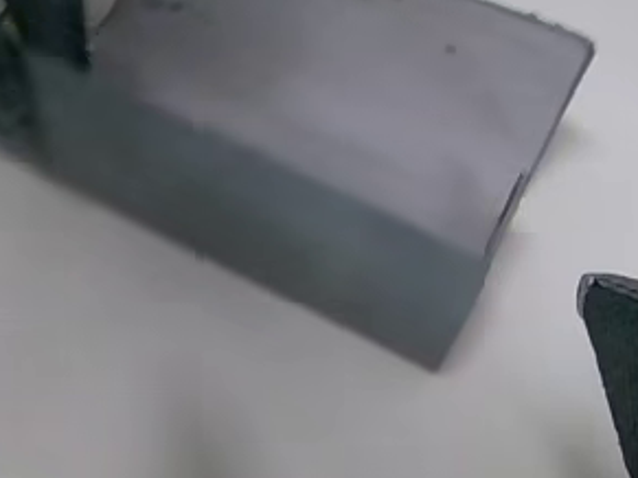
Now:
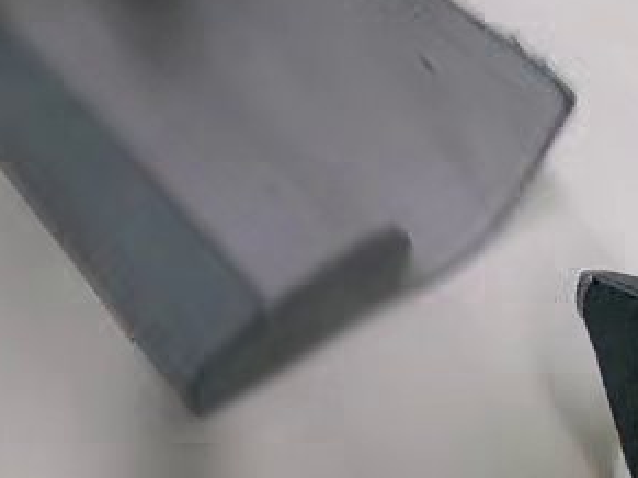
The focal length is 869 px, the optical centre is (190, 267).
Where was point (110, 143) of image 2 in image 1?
moved
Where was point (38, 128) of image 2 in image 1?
moved
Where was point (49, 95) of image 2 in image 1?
moved
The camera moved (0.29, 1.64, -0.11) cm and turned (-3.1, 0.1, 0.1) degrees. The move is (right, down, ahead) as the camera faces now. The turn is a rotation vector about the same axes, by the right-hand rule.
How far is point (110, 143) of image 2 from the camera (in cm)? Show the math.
In image 1: it moved, so can't triangulate
Depth by eye: about 17.8 cm
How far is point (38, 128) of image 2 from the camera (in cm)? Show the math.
In image 1: it moved, so can't triangulate
Depth by eye: about 18.6 cm
